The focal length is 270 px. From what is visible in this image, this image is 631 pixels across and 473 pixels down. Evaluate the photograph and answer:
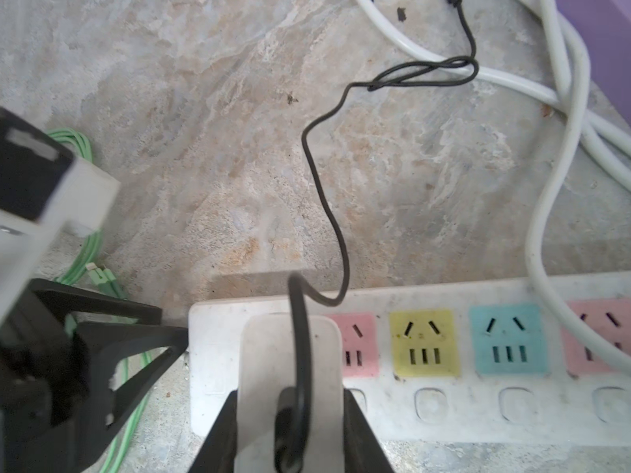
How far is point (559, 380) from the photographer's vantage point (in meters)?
0.143

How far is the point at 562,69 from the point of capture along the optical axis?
0.186m

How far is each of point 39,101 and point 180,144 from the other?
0.169 metres

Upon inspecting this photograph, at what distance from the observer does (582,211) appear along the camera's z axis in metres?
0.184

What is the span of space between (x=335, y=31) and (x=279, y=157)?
0.106 m

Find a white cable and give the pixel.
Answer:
[540, 216]

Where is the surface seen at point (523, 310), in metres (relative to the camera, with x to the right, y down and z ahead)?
(0.109, 0.038, 0.150)

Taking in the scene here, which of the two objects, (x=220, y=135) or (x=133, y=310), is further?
(x=220, y=135)

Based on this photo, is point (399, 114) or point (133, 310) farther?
point (399, 114)

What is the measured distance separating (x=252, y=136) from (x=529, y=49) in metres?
0.203

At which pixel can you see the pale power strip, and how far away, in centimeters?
(472, 426), 14.3 centimeters

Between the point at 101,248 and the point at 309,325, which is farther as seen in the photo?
the point at 101,248

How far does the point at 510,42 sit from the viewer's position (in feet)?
0.684

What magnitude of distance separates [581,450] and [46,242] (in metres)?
0.295

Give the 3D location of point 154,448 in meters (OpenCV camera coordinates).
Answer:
(-0.123, 0.151, 0.182)

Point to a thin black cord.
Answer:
(316, 177)

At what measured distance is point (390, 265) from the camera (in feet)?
0.622

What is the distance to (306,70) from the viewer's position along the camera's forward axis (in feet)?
0.730

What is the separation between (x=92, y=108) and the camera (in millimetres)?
240

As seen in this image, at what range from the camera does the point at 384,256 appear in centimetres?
19.1
